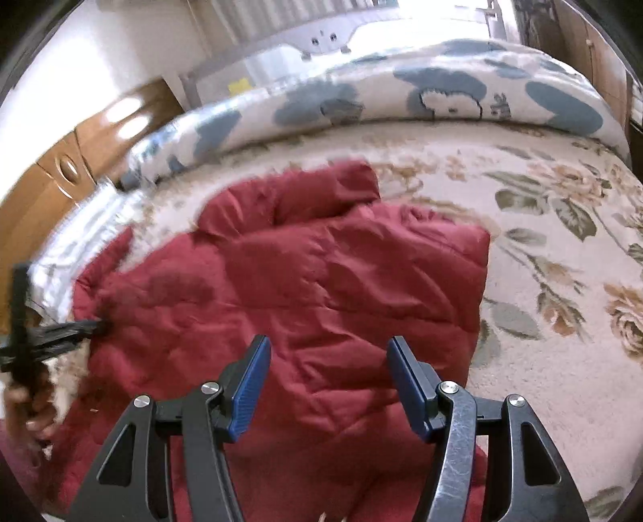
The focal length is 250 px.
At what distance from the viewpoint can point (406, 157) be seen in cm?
37.6

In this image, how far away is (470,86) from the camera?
1.255 feet

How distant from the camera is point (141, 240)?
48.6cm

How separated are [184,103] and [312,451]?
1.911m

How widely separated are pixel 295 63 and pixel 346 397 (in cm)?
146.2

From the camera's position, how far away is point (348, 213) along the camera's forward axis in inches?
10.17

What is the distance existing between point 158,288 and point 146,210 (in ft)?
2.092

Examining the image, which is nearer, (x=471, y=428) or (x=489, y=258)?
(x=471, y=428)

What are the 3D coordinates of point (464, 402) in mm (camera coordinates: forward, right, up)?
(66, 46, -42)

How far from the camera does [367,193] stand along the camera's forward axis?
268mm

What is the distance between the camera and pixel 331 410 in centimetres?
13.1

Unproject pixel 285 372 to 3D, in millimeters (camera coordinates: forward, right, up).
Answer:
(151, -27, -63)

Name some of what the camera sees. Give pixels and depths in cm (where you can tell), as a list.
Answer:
- jacket [322,281]: 18.2 cm
- floral sheet [555,249]
- wooden headboard [60,173]

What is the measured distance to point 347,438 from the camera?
0.119 metres

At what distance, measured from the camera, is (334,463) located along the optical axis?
0.112 meters

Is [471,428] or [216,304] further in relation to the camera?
[216,304]

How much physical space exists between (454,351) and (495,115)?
0.603 metres

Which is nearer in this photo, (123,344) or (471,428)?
(471,428)
